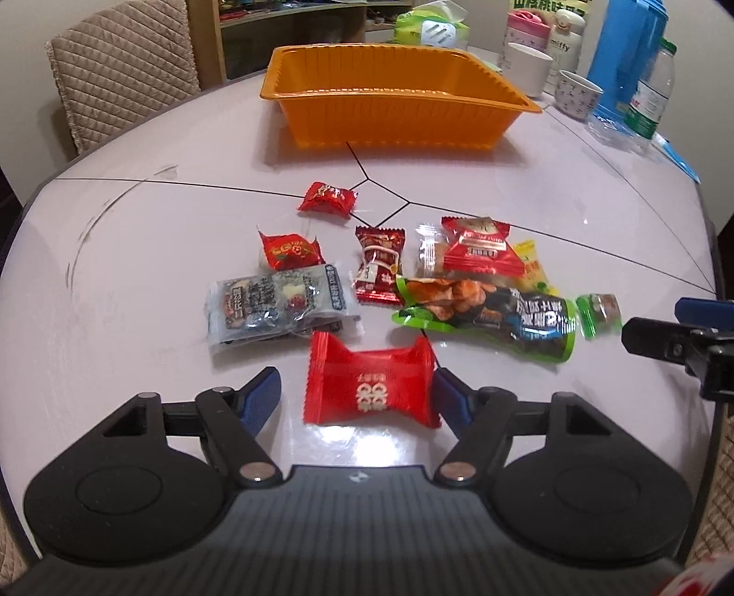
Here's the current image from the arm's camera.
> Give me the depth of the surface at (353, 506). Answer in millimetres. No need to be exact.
About 51 millimeters
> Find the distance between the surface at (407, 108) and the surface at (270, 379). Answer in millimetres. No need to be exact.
About 263 millimeters
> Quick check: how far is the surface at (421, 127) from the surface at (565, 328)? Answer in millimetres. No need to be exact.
About 233 millimeters
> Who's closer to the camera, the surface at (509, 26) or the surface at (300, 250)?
The surface at (300, 250)
